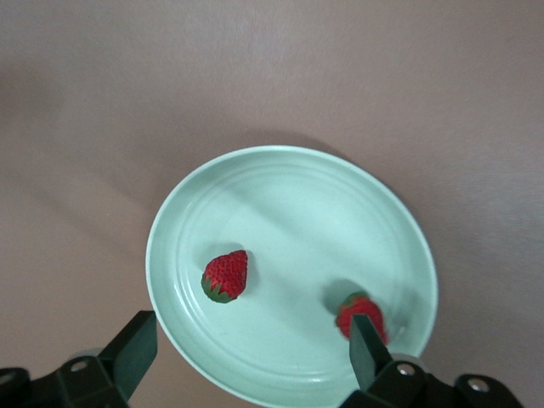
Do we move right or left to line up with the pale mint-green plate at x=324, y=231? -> Right
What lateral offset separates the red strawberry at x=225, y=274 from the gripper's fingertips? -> Left by 0.024 m
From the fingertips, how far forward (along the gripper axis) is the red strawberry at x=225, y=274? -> 0.064 m
